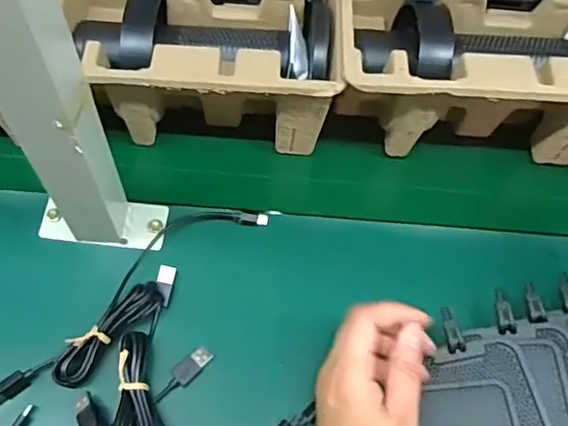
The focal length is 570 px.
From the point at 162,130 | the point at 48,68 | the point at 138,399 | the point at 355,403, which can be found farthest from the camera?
the point at 162,130

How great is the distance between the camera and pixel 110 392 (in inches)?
16.05

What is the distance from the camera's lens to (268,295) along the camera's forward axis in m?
0.462

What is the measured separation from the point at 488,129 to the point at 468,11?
0.101 metres

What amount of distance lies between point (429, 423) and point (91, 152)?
288mm

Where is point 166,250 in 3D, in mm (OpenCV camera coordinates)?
(-92, 29, 442)

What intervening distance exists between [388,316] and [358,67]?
0.566ft

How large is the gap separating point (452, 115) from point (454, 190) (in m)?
0.072

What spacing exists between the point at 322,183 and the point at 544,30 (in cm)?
21.7

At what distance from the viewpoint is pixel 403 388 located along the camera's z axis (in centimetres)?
34.7

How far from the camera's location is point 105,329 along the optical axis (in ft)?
1.295

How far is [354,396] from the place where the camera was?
0.335 meters

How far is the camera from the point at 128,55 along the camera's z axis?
0.421 m

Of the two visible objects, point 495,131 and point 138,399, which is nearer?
point 138,399

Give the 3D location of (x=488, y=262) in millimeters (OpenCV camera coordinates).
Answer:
(160, 39, 475)

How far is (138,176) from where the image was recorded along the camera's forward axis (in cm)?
52.1

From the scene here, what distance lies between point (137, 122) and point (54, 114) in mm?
173

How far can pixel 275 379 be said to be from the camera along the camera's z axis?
0.455m

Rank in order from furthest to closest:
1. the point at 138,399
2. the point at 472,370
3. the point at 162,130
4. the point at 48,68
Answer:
the point at 162,130 > the point at 472,370 > the point at 138,399 > the point at 48,68

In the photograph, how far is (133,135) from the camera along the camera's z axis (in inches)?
18.71

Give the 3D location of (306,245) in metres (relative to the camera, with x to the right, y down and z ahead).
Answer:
(0.018, 0.026, 0.471)

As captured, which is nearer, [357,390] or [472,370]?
[357,390]

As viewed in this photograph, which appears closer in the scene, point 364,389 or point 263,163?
point 364,389
